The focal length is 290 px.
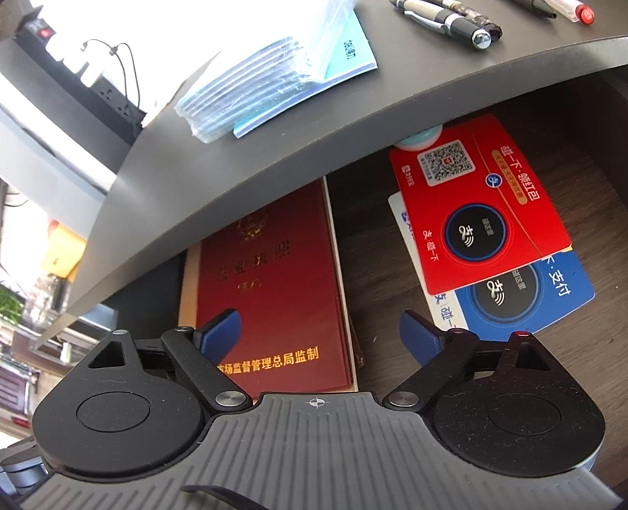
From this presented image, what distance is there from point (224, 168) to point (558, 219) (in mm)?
234

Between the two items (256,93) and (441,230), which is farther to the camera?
(441,230)

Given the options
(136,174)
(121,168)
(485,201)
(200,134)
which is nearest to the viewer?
(200,134)

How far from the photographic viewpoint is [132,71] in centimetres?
39.1

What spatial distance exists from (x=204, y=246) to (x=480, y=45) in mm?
312

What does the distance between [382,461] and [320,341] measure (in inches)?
6.19

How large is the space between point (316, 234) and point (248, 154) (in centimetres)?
11.6

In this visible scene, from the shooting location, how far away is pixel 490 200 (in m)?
0.21

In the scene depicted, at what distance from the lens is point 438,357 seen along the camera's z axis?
0.248 ft

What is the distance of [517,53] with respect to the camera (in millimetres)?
79

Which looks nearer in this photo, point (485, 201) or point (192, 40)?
point (485, 201)

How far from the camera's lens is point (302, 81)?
0.12 m

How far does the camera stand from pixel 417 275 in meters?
0.22

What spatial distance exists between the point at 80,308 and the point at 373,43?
345 mm

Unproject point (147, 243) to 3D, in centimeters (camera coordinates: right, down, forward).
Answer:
(-10.6, -0.4, 15.6)

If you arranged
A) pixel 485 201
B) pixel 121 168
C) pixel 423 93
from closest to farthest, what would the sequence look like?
1. pixel 423 93
2. pixel 485 201
3. pixel 121 168

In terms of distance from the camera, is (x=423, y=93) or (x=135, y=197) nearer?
(x=423, y=93)

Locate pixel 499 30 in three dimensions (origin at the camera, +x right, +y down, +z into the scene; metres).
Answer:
(0.079, -0.097, 0.083)

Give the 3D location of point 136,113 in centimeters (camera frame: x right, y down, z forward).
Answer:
(-36.1, -26.5, 44.3)

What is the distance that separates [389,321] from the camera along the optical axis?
8.38 inches

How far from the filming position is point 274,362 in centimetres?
20.4

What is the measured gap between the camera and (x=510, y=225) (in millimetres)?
190

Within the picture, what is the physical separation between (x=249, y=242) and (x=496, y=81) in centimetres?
24.2
